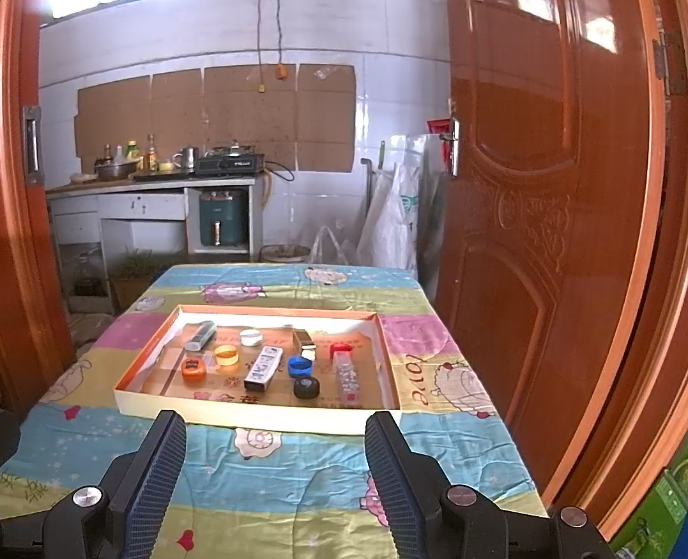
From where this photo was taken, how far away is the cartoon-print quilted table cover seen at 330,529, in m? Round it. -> 0.26 meters
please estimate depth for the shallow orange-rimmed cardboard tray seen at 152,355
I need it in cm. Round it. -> 45 centimeters
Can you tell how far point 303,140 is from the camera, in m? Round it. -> 2.23 meters
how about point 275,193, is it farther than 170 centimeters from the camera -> yes
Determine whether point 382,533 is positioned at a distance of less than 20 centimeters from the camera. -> no
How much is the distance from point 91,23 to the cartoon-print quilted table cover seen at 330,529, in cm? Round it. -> 295 centimeters
